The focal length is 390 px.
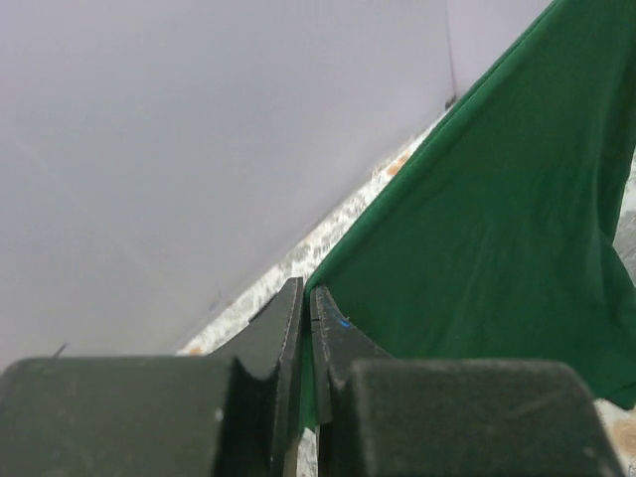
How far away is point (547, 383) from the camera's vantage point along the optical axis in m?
0.032

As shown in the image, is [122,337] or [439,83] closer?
[122,337]

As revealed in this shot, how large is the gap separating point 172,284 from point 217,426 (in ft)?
2.419

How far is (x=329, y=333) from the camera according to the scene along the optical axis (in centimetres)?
9.2

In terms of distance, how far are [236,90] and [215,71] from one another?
4.7 centimetres

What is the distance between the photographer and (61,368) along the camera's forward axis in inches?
1.30

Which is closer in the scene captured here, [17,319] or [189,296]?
[17,319]

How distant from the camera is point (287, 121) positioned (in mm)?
728

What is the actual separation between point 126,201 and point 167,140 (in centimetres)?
11.5

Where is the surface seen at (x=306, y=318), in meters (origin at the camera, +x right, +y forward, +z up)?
(-0.001, 0.112, -0.022)

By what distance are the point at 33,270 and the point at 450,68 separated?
0.956 meters

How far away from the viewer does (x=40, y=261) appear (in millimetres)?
571

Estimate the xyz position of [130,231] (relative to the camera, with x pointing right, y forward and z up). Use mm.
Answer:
(-294, 635, 18)

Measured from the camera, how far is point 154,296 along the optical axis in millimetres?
710

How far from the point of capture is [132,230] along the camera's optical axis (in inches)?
25.05

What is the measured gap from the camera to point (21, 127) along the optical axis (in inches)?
19.66

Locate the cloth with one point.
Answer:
[497,229]

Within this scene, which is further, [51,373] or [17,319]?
[17,319]
